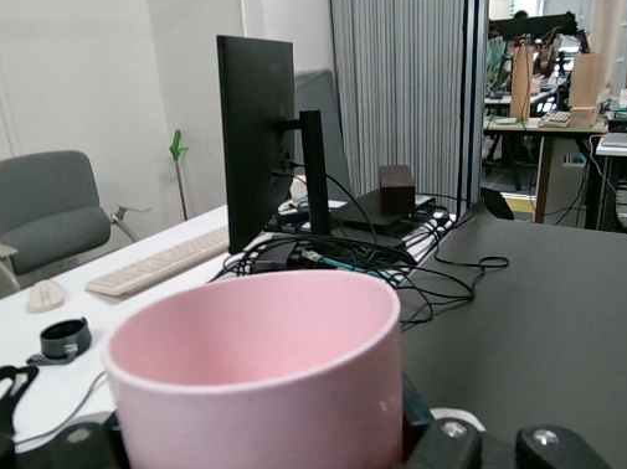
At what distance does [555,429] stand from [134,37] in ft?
8.758

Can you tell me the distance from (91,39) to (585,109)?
239.3 cm

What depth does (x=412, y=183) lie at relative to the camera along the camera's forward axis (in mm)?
1164

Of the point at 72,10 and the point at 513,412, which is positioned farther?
the point at 72,10

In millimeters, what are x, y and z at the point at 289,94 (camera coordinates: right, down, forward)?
(-50, -296, 1007)

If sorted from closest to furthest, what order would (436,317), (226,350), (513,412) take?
(226,350) < (513,412) < (436,317)

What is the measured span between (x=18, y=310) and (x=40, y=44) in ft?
5.056

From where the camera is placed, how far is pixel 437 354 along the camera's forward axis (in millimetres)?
709

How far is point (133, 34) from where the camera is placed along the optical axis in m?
2.367

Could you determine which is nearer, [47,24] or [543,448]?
[543,448]

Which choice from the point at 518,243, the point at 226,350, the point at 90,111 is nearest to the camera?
the point at 226,350

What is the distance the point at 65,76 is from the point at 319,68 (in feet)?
4.010

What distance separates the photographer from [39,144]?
2.056 m

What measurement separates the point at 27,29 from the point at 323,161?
1.723m

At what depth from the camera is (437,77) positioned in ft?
7.517

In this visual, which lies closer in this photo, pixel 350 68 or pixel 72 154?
pixel 72 154

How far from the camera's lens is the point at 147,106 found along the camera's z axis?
249.5 centimetres

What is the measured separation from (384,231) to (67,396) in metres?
0.699

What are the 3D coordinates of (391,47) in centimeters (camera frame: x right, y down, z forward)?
(39.0, -93.4, 236.5)

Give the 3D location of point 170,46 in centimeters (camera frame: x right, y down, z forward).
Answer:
(-73.3, -96.6, 242.3)

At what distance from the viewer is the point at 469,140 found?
46.97 inches

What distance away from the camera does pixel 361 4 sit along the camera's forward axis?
7.801 feet

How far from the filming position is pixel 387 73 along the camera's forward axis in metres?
2.423
